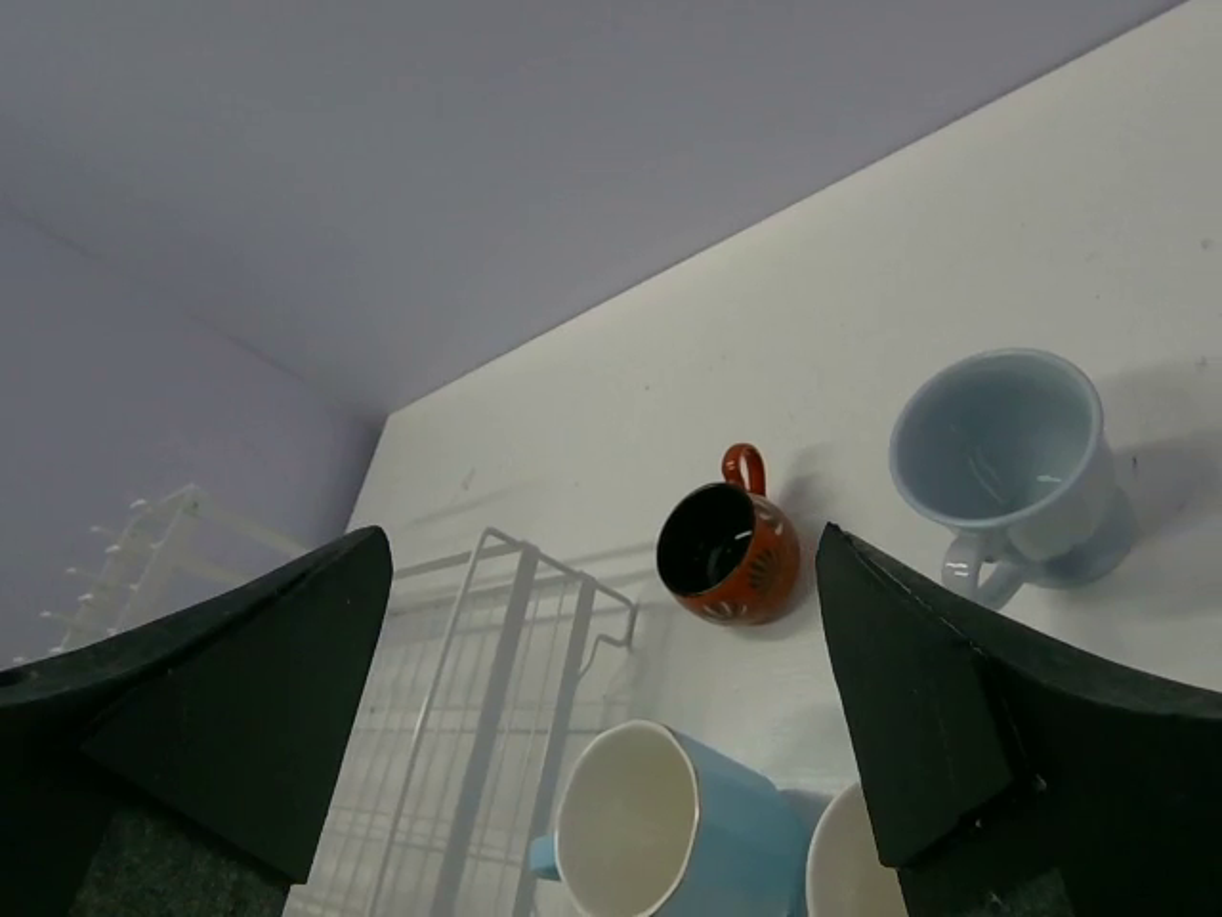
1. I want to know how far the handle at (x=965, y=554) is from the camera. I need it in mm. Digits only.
305
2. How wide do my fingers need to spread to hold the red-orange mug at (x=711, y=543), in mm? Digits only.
84
